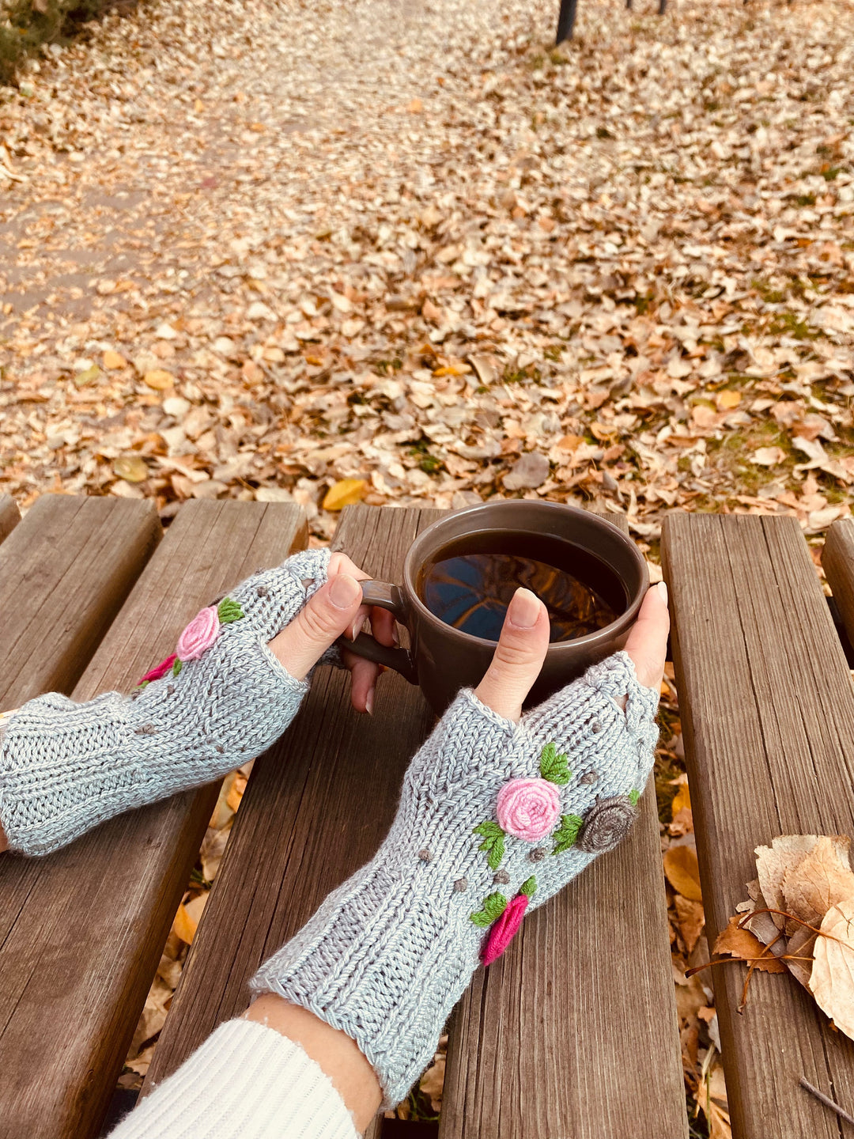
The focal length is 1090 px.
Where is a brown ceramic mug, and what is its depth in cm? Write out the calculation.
Position in the image: (510, 535)
Edges: (346, 647), (638, 549)
Span in pixels = √((638 - 346)² + (647 - 549)²) = 308 px
Real span ≈ 13.1 cm
Distance from the camera = focal length × real span / span in pixels = 1090 × 13.1 / 308 = 46.4 cm
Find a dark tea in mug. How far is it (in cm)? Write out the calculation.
Position in the image: (512, 565)
Edges: (419, 577), (624, 592)
Span in pixels = √((624 - 419)² + (592 - 577)²) = 206 px
Real span ≈ 9.0 cm
Distance from the camera = focal length × real span / span in pixels = 1090 × 9.0 / 206 = 47.6 cm
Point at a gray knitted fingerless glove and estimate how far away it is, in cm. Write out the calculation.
Position in the image: (470, 861)
Edges: (330, 1022), (631, 663)
Span in pixels = √((631 - 330)² + (1022 - 663)²) = 468 px
Real span ≈ 18.5 cm
Distance from the camera = focal length × real span / span in pixels = 1090 × 18.5 / 468 = 43.1 cm
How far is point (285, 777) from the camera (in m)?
0.500
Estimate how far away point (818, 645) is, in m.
0.542
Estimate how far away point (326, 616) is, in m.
0.467
